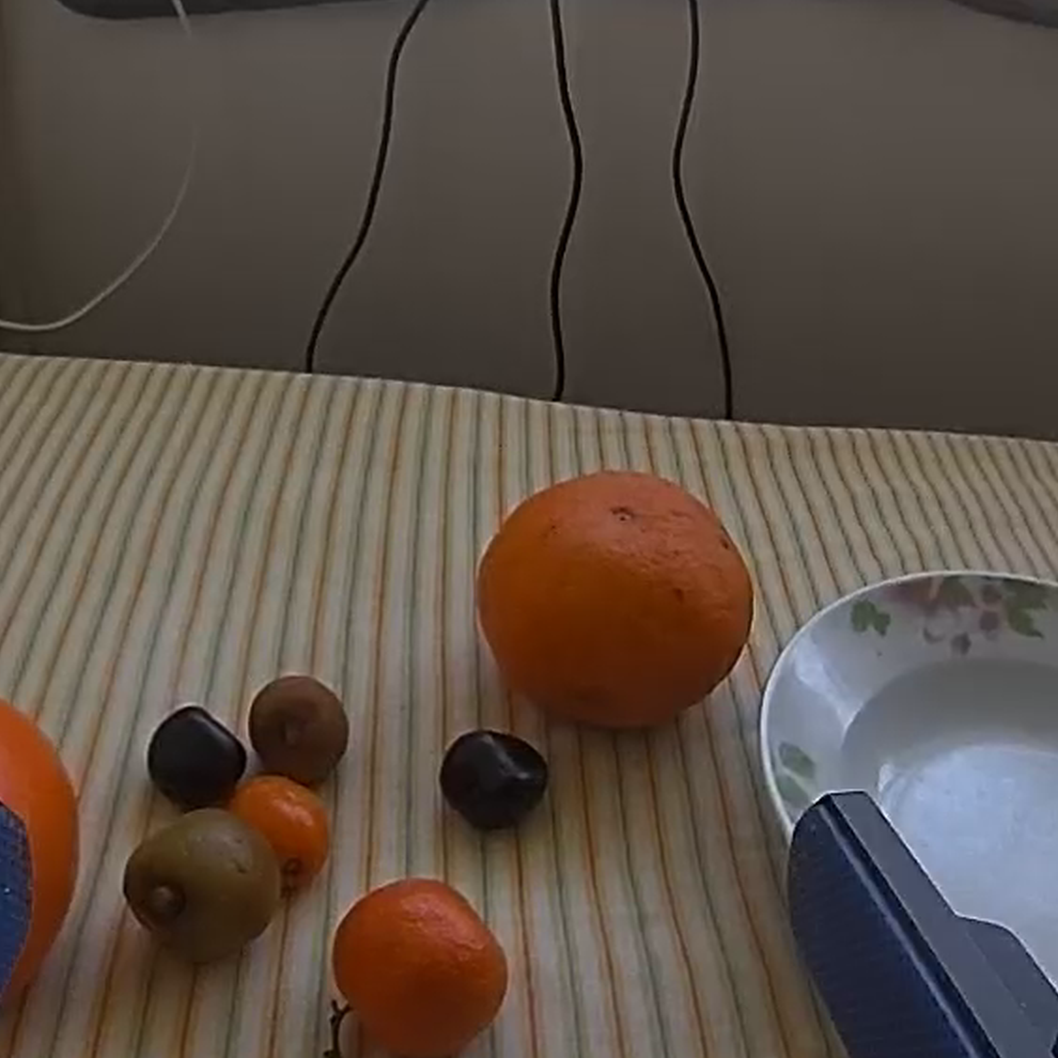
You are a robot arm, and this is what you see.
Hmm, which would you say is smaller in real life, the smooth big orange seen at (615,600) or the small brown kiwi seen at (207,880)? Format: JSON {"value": "small brown kiwi"}
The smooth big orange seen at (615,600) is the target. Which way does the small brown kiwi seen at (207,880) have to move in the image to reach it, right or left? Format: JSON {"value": "right"}
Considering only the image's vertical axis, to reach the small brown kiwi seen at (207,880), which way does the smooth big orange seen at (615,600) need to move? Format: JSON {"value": "down"}
